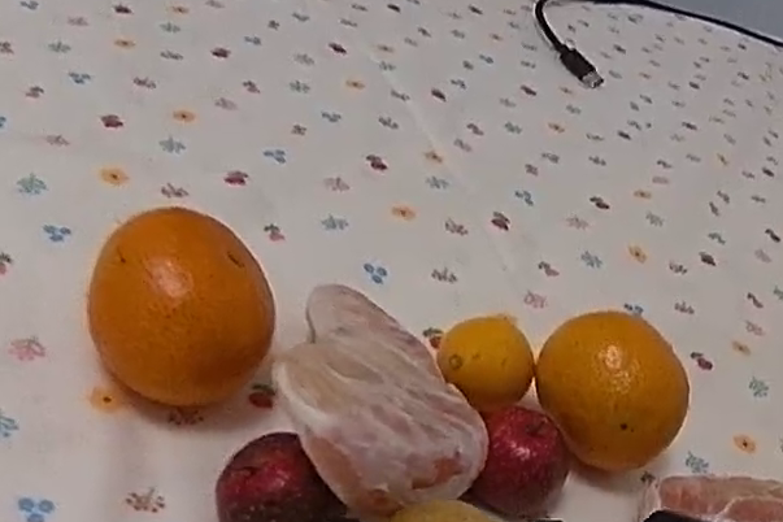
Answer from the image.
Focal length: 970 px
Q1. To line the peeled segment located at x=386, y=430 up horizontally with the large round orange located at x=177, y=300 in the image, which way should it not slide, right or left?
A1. right

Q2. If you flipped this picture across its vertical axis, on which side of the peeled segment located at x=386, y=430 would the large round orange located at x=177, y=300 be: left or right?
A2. right

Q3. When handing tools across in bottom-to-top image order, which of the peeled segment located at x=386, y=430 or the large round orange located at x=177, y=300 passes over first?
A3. the peeled segment

